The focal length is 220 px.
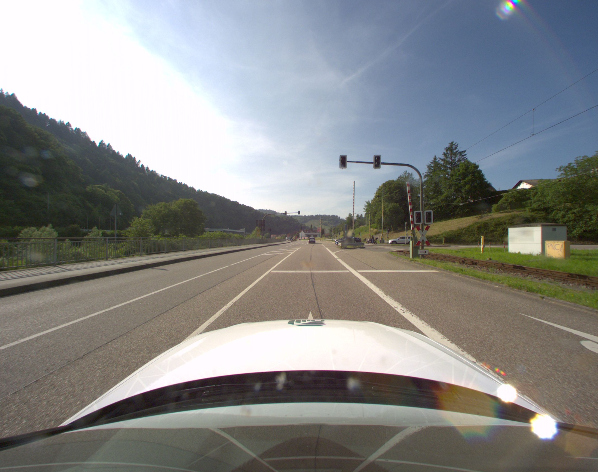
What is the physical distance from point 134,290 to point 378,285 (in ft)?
23.4

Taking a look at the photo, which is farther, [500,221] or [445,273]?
[500,221]

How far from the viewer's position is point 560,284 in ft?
21.1

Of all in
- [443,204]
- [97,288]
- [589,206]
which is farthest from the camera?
[443,204]

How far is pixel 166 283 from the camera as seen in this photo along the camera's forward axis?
7.44 metres

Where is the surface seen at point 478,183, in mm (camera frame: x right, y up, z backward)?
(41577, 12025, -53030)

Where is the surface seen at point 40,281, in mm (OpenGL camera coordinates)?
(-7940, -1405, -6774)

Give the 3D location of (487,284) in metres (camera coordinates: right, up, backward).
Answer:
(5.57, -1.50, -6.74)

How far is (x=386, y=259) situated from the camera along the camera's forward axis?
14.4 meters

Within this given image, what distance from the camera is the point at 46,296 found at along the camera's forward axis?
586 cm

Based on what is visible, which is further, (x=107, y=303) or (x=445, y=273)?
(x=445, y=273)

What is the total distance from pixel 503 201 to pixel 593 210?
12440 millimetres

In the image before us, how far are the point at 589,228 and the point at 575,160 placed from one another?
528 inches

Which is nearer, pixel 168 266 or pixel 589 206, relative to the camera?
pixel 168 266

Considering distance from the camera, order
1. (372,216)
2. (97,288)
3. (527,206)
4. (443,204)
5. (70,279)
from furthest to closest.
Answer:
(372,216) > (443,204) > (527,206) > (70,279) > (97,288)

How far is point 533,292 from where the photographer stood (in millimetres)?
5557

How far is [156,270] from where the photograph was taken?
33.3 feet

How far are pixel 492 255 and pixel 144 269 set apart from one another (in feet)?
73.5

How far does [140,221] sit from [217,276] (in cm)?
6666

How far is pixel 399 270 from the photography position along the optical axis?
32.1 feet

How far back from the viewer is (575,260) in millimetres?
12125

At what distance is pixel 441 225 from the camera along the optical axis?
170 ft

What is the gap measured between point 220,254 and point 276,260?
749 cm
